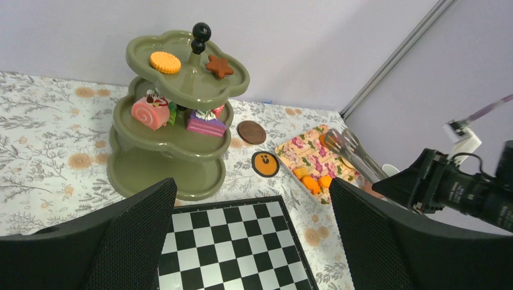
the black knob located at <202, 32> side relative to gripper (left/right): Left
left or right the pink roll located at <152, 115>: Left
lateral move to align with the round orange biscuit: Left 145 mm
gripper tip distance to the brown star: 347 mm
